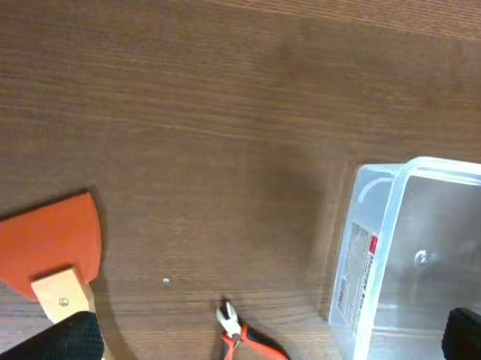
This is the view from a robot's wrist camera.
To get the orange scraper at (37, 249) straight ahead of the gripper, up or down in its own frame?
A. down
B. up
A
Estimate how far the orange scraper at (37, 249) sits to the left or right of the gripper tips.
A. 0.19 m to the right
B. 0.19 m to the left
B
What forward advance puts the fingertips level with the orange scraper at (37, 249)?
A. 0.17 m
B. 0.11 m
A
